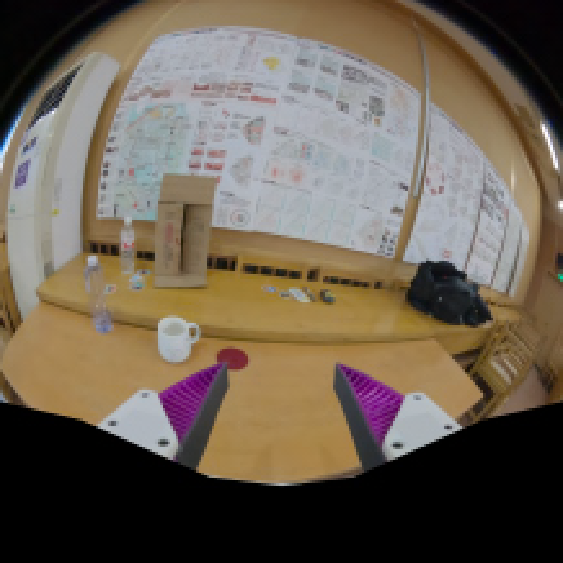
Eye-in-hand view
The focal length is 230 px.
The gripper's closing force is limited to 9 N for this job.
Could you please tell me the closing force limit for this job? 9 N
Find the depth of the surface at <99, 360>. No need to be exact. The camera sees the surface at <99, 360> at a depth of 42 cm.
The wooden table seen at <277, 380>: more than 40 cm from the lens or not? yes
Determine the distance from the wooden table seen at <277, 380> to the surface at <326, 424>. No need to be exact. In the real scene, the wooden table seen at <277, 380> and the surface at <326, 424> are separated by 18 cm, point to point.
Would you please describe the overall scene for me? A gripper with two purple-ribbed fingers reaches over a wooden table in an indoor room. Drinkware, a cardboard box, a black bag and a few small items rest on the wooden surfaces. Large printed posters cover the wall behind, and a tall white unit stands on the left.
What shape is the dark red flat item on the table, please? Round, like a disc
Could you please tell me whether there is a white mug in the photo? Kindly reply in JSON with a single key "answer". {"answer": "yes"}
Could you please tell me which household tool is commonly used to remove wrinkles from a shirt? A clothes iron
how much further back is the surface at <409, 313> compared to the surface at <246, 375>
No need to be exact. The depth of the surface at <409, 313> minus the depth of the surface at <246, 375> comes out to 46 cm.
